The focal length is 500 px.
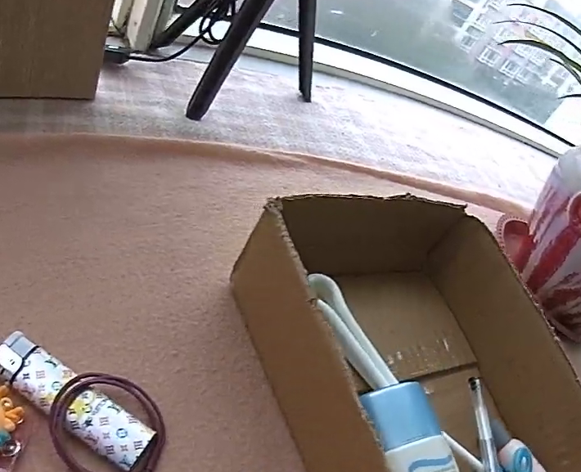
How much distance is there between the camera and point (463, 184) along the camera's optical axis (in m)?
0.53

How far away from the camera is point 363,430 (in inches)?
7.26

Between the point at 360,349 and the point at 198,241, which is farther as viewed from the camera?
the point at 198,241

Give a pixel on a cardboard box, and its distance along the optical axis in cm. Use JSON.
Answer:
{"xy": [554, 359], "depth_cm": 28.5}

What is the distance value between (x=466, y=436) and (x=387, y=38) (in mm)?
489

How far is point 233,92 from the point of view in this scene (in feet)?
1.48

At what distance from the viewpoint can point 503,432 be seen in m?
0.27

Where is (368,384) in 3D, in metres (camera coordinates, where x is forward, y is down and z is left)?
(0.264, 0.079, -0.043)

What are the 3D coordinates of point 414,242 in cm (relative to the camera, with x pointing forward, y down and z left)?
(34.0, 0.2, -8.5)

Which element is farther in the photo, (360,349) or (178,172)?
(178,172)

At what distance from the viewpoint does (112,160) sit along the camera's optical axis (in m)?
0.32

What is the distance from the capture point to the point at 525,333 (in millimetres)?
303

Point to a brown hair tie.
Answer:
(146,448)

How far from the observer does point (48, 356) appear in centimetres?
20.1

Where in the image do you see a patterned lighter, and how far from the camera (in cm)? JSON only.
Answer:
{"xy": [72, 401], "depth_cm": 19.0}

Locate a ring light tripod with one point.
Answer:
(253, 16)

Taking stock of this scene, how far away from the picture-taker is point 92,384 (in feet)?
0.65

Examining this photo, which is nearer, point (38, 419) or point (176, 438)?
point (38, 419)

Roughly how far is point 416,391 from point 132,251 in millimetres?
169

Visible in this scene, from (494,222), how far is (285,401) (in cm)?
34.6

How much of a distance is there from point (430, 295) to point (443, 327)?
2.7cm
